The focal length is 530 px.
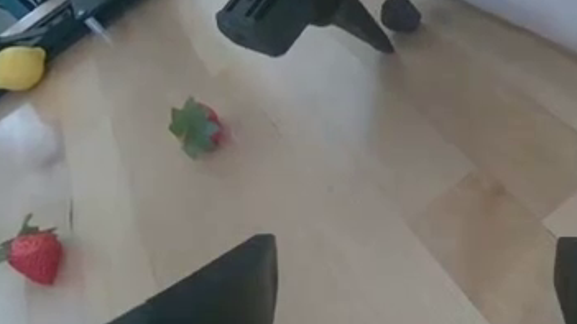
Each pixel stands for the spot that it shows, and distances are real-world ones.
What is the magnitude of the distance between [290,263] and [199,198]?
101 mm

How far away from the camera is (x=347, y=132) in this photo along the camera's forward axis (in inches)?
13.15

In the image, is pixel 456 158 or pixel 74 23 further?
pixel 74 23

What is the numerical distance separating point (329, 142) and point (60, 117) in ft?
1.085

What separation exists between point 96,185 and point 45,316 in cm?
11.0

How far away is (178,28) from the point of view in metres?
0.551

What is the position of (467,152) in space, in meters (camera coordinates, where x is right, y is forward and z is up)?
(0.096, 0.275, 0.005)

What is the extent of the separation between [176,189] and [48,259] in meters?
0.097

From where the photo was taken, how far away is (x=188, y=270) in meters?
0.331

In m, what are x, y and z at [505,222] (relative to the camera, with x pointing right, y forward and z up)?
(0.102, 0.238, -0.029)

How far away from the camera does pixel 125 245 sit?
0.377 meters

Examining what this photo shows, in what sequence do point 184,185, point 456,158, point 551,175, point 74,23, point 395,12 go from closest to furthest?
point 551,175 → point 456,158 → point 395,12 → point 184,185 → point 74,23

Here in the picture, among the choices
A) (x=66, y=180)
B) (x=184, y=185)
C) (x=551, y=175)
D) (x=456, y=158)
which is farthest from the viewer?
(x=66, y=180)

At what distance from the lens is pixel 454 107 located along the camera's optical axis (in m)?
0.300

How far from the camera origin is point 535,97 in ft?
0.897

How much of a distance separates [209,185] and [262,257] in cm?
28.2

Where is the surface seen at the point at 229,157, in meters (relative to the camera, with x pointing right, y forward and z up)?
(-0.039, 0.380, 0.003)

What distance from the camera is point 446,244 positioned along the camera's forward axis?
9.78 inches

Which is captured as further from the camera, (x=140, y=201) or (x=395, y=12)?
(x=140, y=201)

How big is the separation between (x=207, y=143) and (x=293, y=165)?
0.078m

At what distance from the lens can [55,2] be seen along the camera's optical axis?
780mm

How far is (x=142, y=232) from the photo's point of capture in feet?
1.237

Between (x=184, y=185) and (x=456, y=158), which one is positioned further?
(x=184, y=185)
